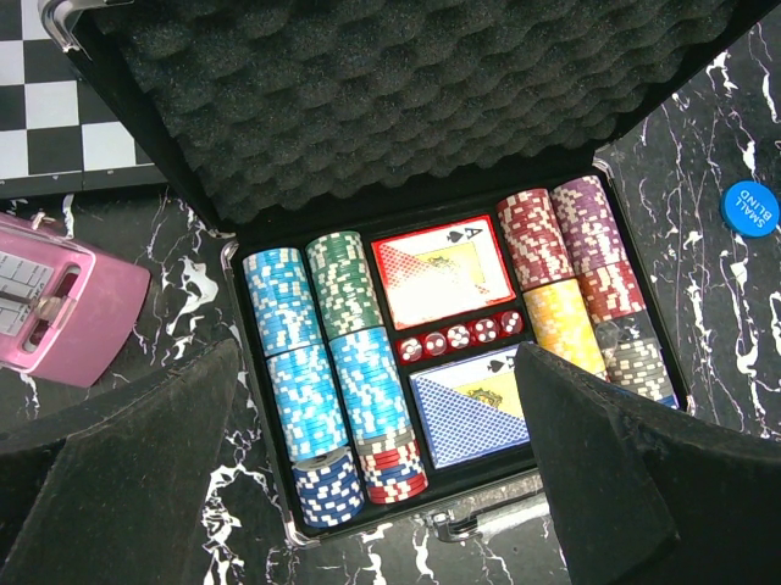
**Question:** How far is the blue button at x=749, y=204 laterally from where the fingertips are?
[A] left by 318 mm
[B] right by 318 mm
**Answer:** [B]

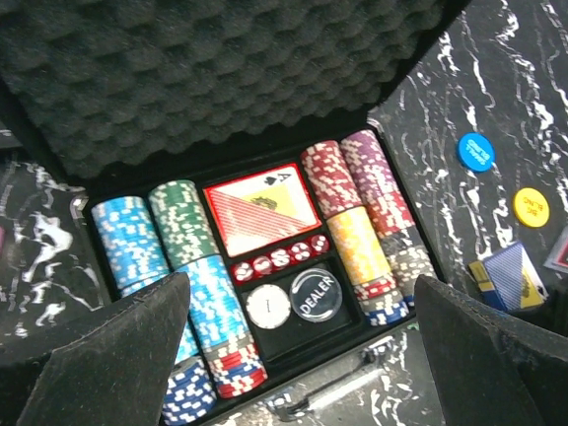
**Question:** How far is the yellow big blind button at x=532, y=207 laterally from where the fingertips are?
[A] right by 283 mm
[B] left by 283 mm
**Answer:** [A]

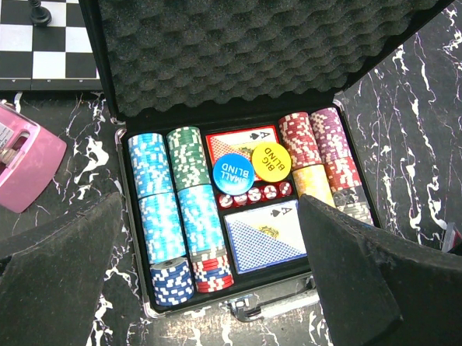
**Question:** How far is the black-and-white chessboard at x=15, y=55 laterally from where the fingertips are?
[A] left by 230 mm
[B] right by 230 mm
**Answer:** [A]

